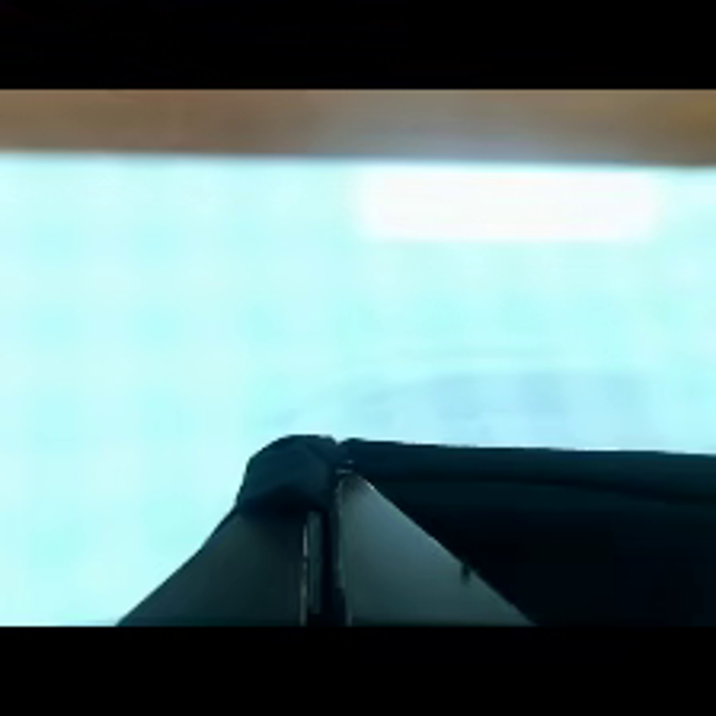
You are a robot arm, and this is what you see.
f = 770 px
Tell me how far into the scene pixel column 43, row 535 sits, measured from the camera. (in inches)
It's roughly 20.0 inches from the lens.
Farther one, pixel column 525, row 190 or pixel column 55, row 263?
Pixel column 525, row 190 is more distant.
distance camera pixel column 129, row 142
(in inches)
Its depth is about 25.3 inches.
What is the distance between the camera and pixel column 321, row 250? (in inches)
Roughly 25.4 inches.
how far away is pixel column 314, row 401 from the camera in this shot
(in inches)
Approximately 23.3 inches.
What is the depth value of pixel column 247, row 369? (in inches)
Its depth is about 23.2 inches.
